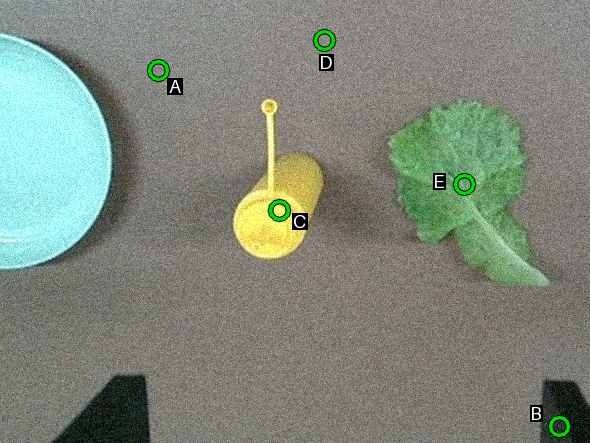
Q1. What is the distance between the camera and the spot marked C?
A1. The camera is 432 millimeters from the spot marked C.

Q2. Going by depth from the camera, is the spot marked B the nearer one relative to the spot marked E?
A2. Yes

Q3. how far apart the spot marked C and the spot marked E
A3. About 184 millimeters, straight-line.

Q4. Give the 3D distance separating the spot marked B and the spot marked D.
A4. Roughly 458 millimeters in a straight line.

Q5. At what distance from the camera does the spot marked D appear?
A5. Roughly 543 millimeters from the viewpoint.

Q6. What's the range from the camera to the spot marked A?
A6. 571 millimeters.

